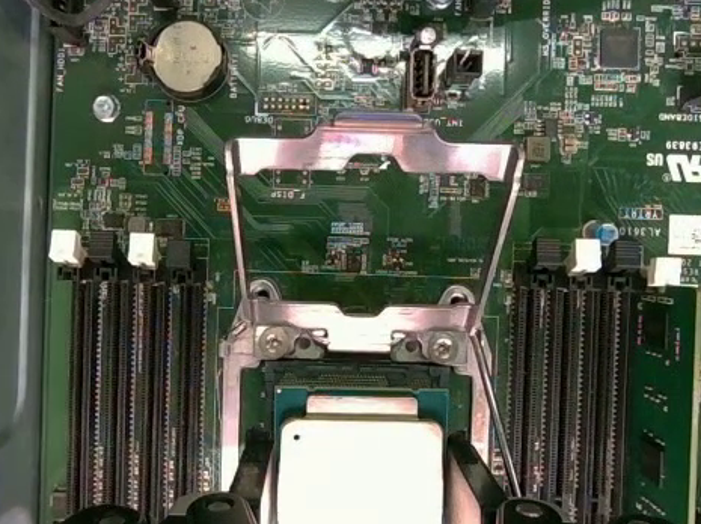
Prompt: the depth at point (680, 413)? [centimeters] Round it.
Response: Depth: 15cm.

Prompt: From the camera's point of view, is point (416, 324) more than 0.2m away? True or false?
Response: False.

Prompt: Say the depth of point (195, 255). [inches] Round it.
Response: It's 6in away.

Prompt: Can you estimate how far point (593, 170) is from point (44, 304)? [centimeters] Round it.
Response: Roughly 16cm in a straight line.

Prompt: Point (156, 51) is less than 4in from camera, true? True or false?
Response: False.

